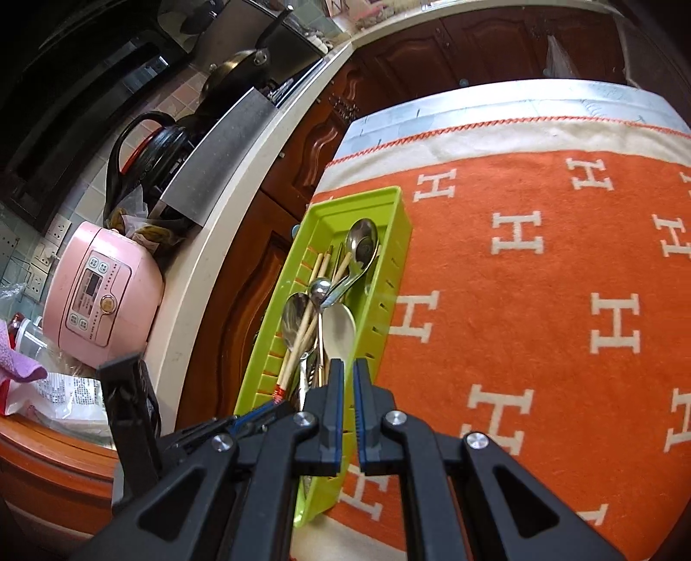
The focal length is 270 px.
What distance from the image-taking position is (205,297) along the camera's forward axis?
320mm

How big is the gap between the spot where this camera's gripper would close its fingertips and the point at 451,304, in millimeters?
110

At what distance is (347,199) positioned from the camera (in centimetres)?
25.8

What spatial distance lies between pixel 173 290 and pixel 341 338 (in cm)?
28.6

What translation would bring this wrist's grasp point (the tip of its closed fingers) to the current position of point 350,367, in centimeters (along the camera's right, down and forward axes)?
(0.2, 1.0, 4.4)

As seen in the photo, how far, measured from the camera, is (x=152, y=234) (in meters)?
0.364

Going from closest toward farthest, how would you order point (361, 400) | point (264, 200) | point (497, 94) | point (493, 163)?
point (361, 400)
point (493, 163)
point (497, 94)
point (264, 200)

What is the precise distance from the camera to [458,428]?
15.4 cm

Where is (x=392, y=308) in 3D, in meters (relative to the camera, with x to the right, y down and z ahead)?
(0.039, 0.009, 0.222)

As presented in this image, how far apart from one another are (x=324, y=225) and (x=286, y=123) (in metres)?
0.300

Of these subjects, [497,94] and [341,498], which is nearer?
[341,498]

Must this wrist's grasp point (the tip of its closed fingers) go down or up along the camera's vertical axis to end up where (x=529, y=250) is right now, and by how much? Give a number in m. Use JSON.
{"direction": "up", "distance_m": 0.074}

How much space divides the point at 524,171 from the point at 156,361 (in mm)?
486

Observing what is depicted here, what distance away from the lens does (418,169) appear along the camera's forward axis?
27.9 cm

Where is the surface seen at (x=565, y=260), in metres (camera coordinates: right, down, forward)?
(0.168, -0.029, 0.149)

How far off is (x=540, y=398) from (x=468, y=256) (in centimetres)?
12.7

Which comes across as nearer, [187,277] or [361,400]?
[361,400]

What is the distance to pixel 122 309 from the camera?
11.14 inches

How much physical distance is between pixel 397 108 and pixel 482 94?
0.162m

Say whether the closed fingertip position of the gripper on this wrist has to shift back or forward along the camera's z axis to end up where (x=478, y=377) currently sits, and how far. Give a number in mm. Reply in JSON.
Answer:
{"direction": "forward", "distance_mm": 33}

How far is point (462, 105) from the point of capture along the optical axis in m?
0.290

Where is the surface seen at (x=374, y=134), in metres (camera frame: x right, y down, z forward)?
(0.047, -0.273, 0.380)

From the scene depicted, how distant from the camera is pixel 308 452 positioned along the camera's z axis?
69 mm

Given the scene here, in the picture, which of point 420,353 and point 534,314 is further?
point 420,353

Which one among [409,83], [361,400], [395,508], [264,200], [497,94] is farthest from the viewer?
[409,83]

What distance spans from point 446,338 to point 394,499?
132mm

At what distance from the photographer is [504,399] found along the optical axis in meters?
0.144
